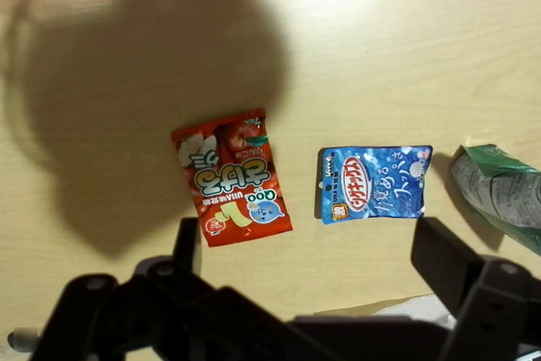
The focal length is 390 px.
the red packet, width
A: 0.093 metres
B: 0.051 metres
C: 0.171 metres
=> A
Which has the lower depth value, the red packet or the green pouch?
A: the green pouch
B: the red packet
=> A
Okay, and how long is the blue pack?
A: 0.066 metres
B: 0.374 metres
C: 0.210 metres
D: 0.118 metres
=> D
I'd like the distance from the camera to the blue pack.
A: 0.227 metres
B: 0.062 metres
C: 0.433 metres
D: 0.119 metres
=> C
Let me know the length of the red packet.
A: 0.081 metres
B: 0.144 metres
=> B
